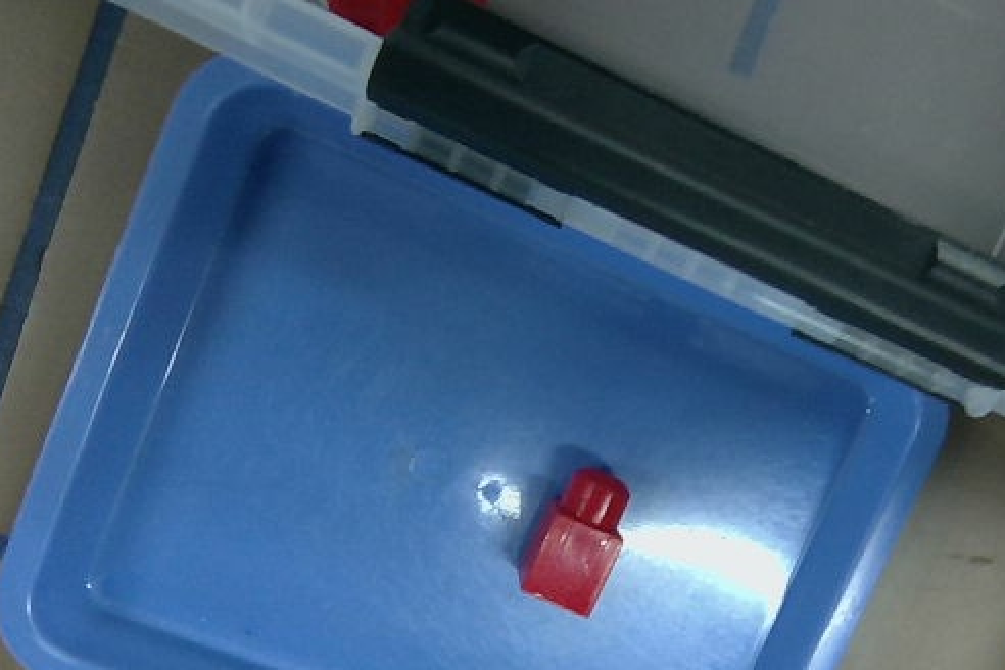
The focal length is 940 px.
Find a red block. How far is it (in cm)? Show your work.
Position in the image: (577, 542)
Endpoints: (552, 602), (607, 470)
Span in the image = √((607 − 552)² + (602 − 470)²) = 143 px
Real span ≈ 6.1 cm
Depth = focal length × real span / span in the image = 940 × 6.1 / 143 = 40.1 cm
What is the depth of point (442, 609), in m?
0.419
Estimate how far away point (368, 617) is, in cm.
41.5
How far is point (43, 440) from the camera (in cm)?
38.8
